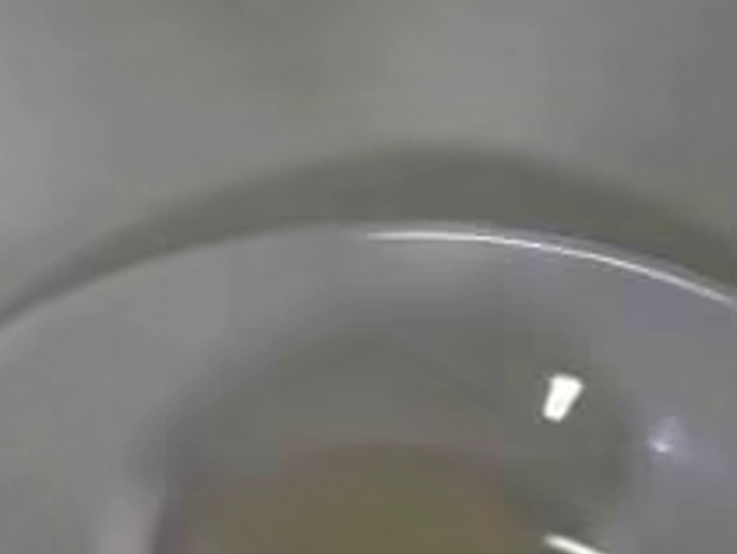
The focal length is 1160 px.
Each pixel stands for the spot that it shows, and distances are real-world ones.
pixel (428, 234) distance from pixel (104, 195):
7.3 cm
pixel (439, 361) camera depth:
23.1 cm
pixel (132, 273) range from camera:
22.4 cm
